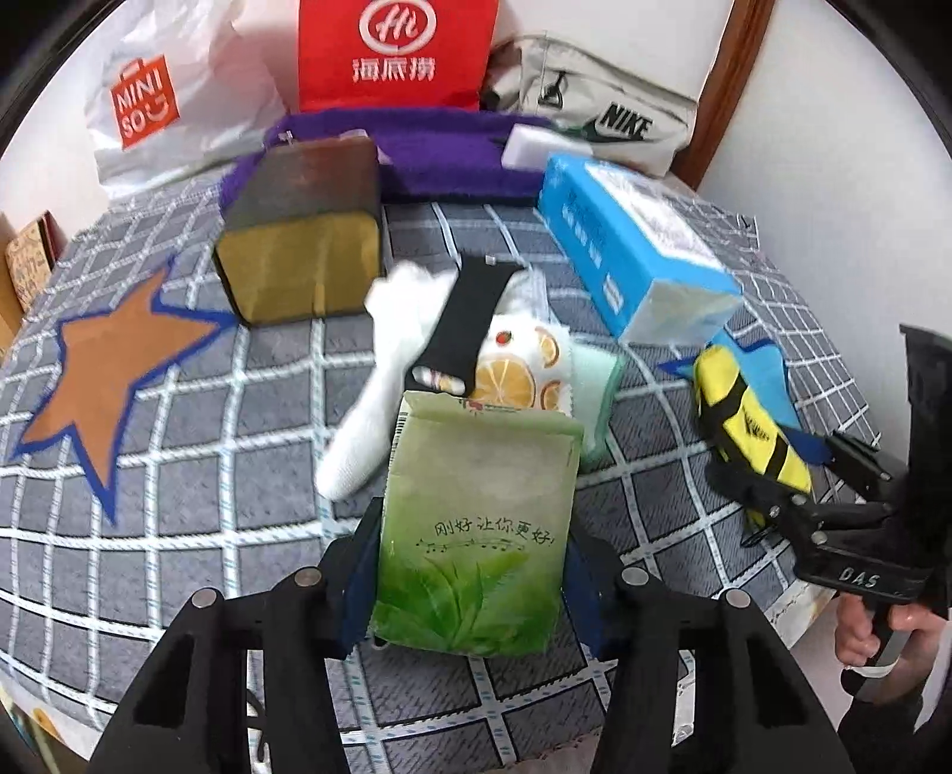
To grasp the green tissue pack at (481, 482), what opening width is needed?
The real width of the green tissue pack at (481, 482) is roughly 5.0 centimeters.
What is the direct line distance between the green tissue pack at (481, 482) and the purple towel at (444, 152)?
The actual distance between the green tissue pack at (481, 482) and the purple towel at (444, 152) is close to 36.7 centimeters.
